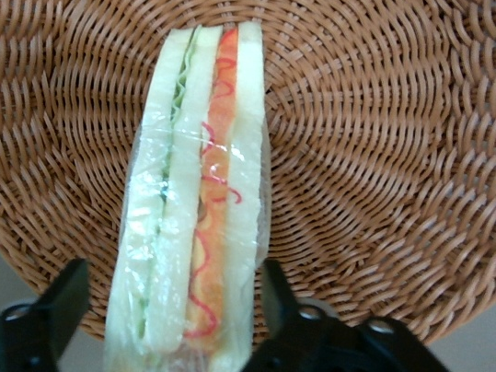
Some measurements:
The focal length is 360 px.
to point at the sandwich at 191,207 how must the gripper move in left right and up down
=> Right by 0.8 centimetres, up by 3.9 centimetres
